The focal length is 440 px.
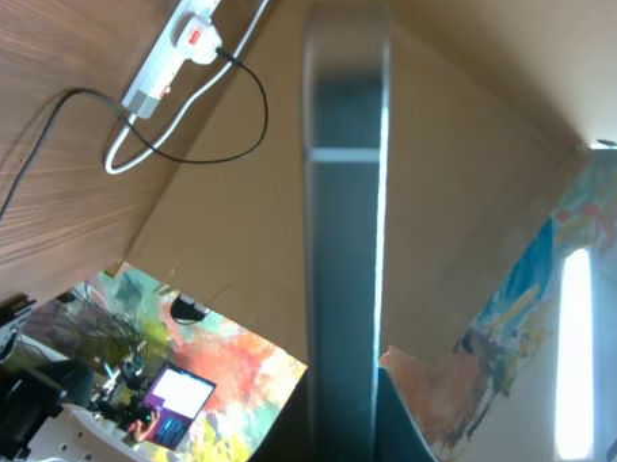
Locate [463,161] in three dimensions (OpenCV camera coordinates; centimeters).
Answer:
(35.5, -15.8, 98.0)

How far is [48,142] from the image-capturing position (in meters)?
0.487

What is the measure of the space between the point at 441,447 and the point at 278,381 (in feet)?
4.041

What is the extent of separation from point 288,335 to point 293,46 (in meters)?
0.666

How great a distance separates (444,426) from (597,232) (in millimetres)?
1622

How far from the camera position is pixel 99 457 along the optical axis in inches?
19.24

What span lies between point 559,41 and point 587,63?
2.31 inches

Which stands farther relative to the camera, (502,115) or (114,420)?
(114,420)

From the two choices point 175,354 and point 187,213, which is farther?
point 175,354

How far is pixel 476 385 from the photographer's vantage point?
2869 mm

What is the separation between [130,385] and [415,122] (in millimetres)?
2134

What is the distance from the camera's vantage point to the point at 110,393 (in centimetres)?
221.9

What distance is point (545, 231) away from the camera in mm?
2654

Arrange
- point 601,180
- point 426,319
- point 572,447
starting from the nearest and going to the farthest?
point 426,319 → point 572,447 → point 601,180

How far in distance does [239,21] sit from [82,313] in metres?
2.323

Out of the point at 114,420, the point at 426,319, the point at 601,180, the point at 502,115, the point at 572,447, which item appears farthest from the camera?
the point at 601,180

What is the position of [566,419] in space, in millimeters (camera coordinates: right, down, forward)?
(1227, 899, 1974)

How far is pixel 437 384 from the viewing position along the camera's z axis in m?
2.867

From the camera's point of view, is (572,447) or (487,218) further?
(572,447)

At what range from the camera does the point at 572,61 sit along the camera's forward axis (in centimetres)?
66.2

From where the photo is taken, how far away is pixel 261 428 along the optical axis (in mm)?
2898

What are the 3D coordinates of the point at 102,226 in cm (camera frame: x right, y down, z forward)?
(-35.6, -0.7, 79.5)

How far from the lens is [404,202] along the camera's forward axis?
1.007 m
